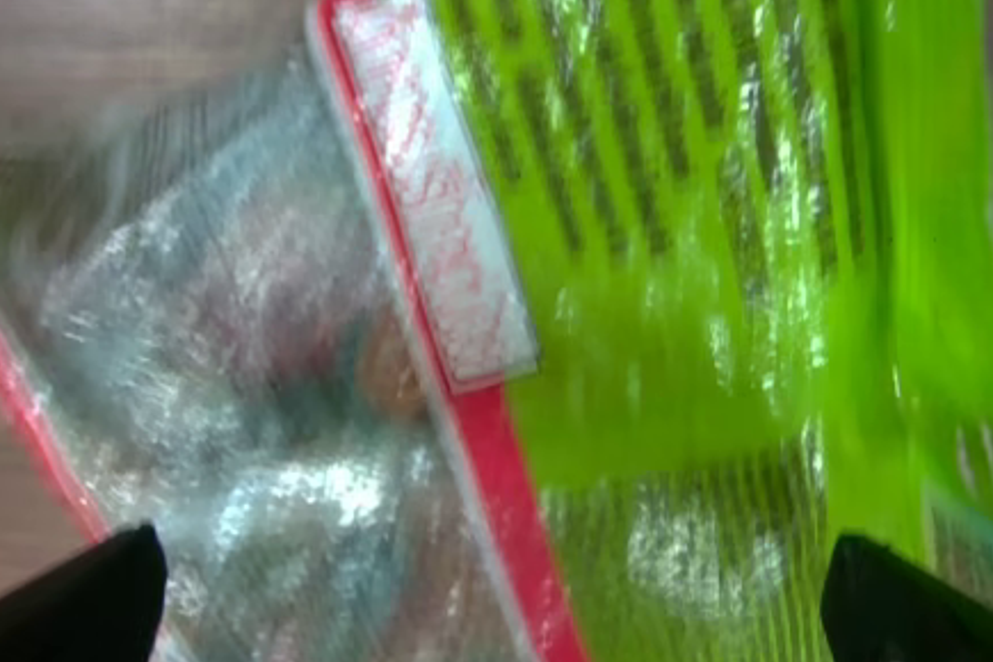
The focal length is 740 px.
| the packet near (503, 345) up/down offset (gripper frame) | up: 2.5 centimetres |
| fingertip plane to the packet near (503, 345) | 1.4 centimetres |
